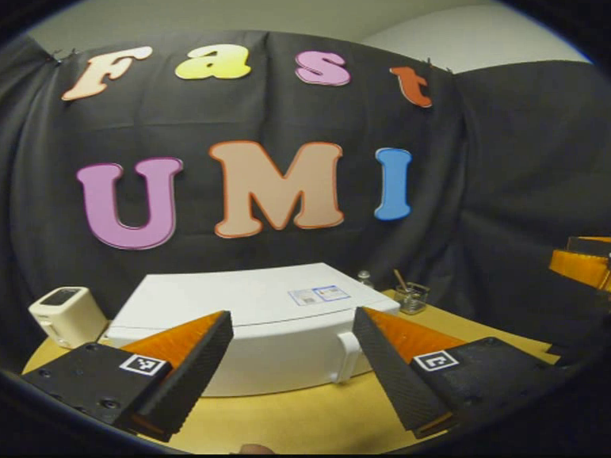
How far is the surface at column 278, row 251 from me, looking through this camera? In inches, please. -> ~26.6 inches
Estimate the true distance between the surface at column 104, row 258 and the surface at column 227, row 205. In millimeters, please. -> ~384 millimeters
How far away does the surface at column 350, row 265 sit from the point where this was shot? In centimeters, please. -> ~76.7 centimeters
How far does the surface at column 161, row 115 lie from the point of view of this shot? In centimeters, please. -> ~51.4 centimeters
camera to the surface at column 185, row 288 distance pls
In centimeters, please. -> ~43.9 centimeters
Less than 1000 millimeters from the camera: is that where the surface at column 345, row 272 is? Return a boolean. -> True
